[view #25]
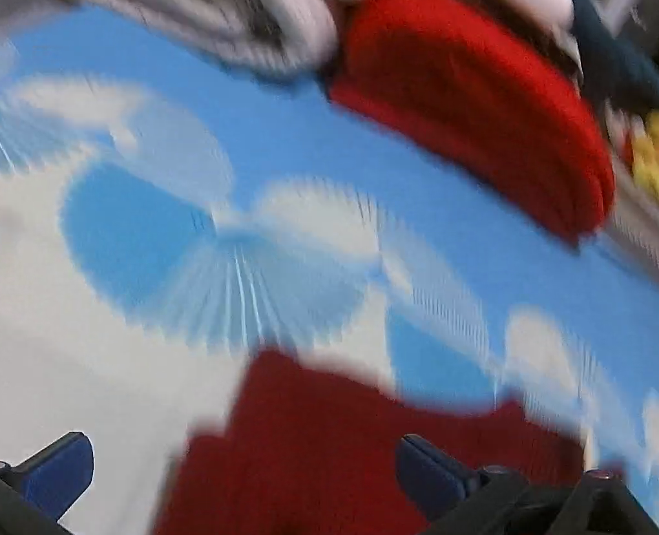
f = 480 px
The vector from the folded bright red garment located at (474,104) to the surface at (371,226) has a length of 0.337m.
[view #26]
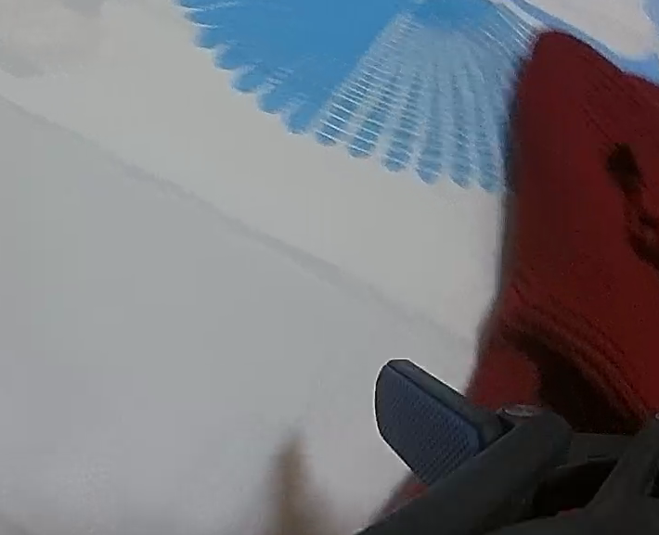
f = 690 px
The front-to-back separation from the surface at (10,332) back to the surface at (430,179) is 0.080m.
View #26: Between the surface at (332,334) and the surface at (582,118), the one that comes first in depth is the surface at (332,334).
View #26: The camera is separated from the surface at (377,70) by 0.315m.
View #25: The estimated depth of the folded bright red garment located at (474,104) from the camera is 0.715m.
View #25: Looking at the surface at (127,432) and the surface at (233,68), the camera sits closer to the surface at (127,432).
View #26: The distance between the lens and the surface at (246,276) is 0.248m.
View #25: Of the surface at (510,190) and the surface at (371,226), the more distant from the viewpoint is the surface at (510,190).
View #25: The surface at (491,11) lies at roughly 0.721m from the camera.
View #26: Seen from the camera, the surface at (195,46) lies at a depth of 0.292m.
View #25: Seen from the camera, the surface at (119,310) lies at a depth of 0.302m.
